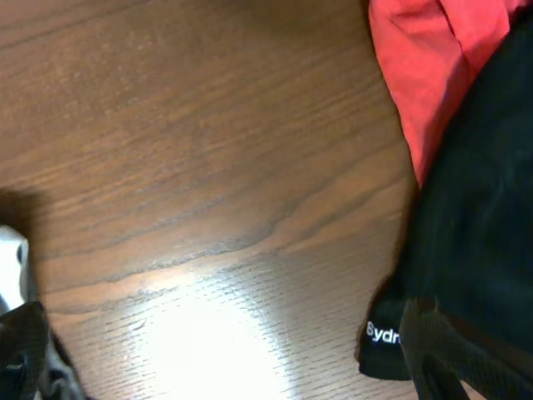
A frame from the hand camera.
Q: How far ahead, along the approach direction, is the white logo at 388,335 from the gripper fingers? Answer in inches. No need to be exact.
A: The forward distance from the fingertips along the tool axis to the white logo at 388,335 is 5 in.
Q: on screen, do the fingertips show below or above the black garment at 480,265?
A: The fingertips appear below the black garment at 480,265 in the image.
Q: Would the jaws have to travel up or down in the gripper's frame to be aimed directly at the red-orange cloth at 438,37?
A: In the gripper's own frame, pointing straight at the red-orange cloth at 438,37 requires the gripper to move up.
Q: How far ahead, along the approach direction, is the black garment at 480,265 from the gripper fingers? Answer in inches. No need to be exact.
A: The forward distance from the fingertips along the tool axis to the black garment at 480,265 is 5 in.
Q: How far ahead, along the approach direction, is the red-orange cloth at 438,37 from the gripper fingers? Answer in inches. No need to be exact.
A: The forward distance from the fingertips along the tool axis to the red-orange cloth at 438,37 is 7 in.
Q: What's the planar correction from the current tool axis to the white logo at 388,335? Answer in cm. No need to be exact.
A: In the gripper's own frame, pointing the fingers straight at the white logo at 388,335 calls for a shift of 12 cm right and 12 cm down.
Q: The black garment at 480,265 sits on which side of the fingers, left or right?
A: Measured against the claw, the black garment at 480,265 lies right.
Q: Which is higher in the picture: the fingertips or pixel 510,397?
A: In the picture, the fingertips appear higher than pixel 510,397.
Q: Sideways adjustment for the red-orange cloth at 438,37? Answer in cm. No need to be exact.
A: The side-to-side move that centers the gripper on the red-orange cloth at 438,37 is 14 cm right.
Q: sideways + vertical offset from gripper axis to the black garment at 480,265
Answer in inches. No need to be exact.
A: In the end effector's frame, pointing the fingers straight at the black garment at 480,265 calls for a shift of 7 in right and 3 in down.
